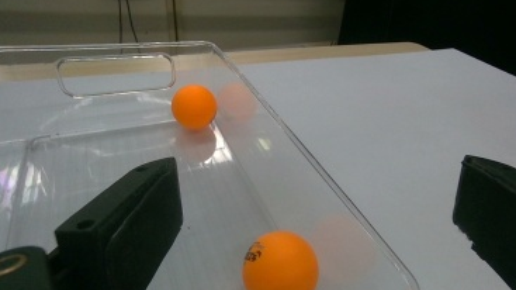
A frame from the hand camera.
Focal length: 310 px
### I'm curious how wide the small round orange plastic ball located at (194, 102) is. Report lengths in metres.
roughly 0.038 metres

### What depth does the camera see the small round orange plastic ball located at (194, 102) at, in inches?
roughly 10.5 inches

